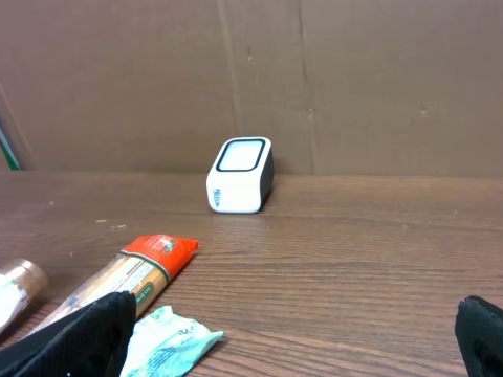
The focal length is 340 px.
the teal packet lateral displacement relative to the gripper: 10.8 cm left.
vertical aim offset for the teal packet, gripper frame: 17.0 cm down.
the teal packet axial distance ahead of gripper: 13.8 cm.
